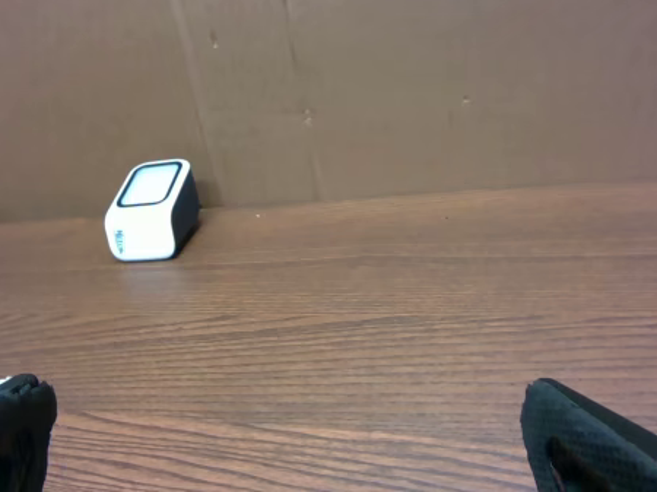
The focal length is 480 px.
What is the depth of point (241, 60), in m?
0.594
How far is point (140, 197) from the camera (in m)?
0.581
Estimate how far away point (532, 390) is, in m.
0.092
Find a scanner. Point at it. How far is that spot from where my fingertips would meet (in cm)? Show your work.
Where the fingertips would meet: pixel (295, 401), depth ~ 9.5 cm
Scanner: pixel (151, 209), depth ~ 55.8 cm
Forward = object depth - fingertip depth = 55.8 - 9.5 = 46.3 cm
Right of the fingertips ~ -17.1 cm
Down from the fingertips ~ -5.6 cm
Total distance = sqrt(forward**2 + right**2 + down**2) = sqrt(46.3**2 + (-17.1)**2 + (-5.6)**2) = 49.7 cm
